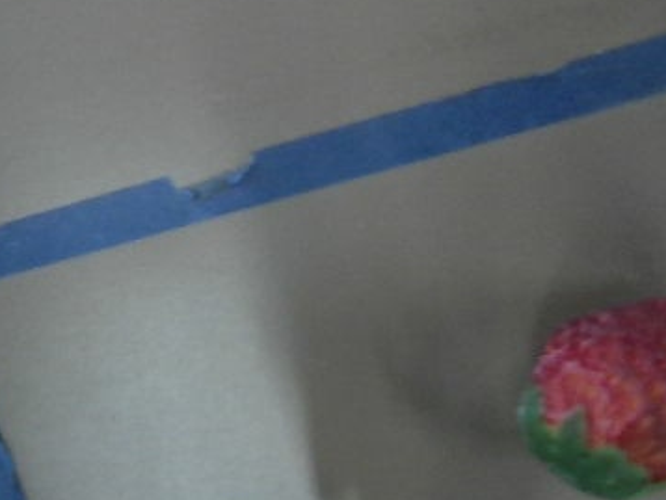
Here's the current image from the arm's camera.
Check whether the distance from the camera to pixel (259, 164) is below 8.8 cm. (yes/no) no
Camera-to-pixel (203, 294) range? 17.7 cm
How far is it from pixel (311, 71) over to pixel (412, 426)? 7.5 cm
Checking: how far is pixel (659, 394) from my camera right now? 16.7 cm
